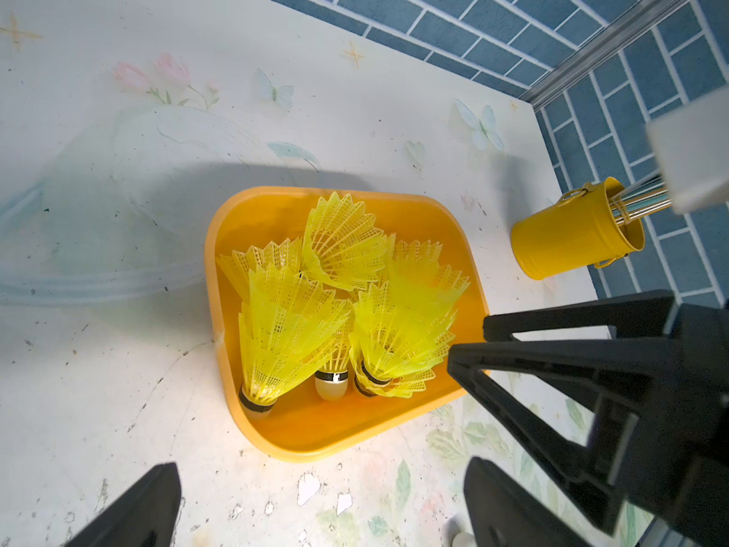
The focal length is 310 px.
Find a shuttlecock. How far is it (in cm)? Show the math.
Location: (345, 253)
Edge pixels: (329, 285), (361, 202)
Size in the image = √((361 − 329)² + (285 − 202)²) = 89 px
True size ≈ 6.5 cm
Depth = focal length × true size ÷ size in the image = 310 × 6.5 ÷ 89 = 22.6 cm
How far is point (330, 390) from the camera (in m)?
0.241
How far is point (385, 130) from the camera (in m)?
0.387
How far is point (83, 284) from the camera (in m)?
0.201
